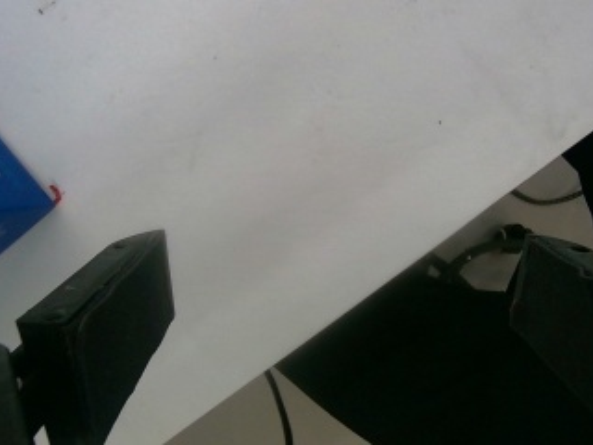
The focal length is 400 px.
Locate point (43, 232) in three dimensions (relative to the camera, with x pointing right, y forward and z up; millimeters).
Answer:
(-137, 216, -6)

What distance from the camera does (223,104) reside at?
0.693 ft

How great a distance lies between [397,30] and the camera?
20.9cm

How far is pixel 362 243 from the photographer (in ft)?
0.725

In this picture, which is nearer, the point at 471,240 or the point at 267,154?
the point at 267,154

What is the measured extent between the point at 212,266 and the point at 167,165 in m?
0.059

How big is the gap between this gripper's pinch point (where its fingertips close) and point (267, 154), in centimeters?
11.4

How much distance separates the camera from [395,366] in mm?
327

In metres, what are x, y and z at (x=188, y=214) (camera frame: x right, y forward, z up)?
(-0.059, 0.217, 0.004)

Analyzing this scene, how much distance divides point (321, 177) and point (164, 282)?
0.451 feet

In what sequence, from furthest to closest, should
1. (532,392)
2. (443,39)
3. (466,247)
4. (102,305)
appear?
1. (466,247)
2. (532,392)
3. (443,39)
4. (102,305)

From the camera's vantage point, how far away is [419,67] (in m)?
0.211

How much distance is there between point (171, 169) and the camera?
0.703ft

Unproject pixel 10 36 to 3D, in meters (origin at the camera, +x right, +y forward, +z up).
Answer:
(-0.147, 0.204, 0.095)

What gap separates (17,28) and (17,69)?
2.0 cm

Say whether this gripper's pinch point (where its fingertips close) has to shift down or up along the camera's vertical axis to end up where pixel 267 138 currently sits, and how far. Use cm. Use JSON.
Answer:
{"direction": "up", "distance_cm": 5.1}

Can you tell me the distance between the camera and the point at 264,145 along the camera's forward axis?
0.702ft

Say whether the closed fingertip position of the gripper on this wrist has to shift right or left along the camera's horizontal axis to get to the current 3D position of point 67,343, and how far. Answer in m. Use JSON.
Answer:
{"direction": "left", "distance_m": 0.045}

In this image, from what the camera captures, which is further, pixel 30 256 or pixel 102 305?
pixel 30 256

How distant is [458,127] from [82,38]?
0.665 feet

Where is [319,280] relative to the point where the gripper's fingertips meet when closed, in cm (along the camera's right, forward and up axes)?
(0.2, 11.0, -2.6)

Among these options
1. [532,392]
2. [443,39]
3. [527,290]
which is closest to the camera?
[527,290]

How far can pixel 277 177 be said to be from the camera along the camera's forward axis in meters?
0.216

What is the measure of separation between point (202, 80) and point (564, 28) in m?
0.194

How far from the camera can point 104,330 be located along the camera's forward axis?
0.066 m

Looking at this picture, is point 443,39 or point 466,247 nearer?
point 443,39

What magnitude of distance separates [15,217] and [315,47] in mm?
169
